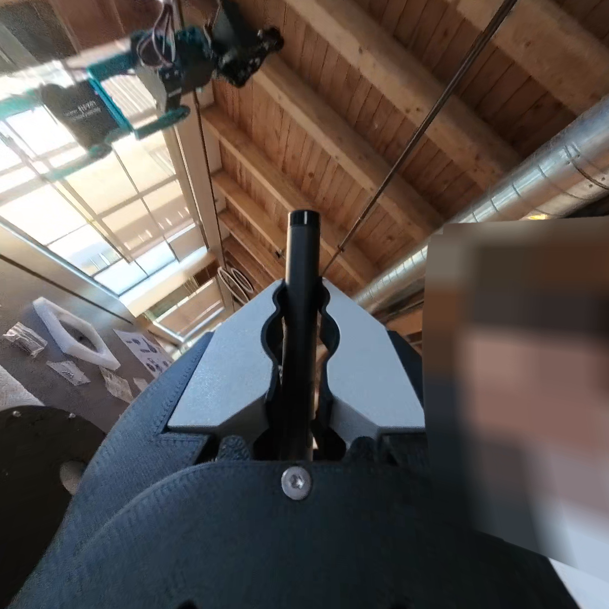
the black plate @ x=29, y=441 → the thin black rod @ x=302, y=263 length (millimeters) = 255
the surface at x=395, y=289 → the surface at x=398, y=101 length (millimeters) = 1447
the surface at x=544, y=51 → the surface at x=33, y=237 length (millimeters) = 5586
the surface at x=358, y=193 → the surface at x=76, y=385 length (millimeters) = 3062
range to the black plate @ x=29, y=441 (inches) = 8
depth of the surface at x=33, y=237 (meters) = 3.67
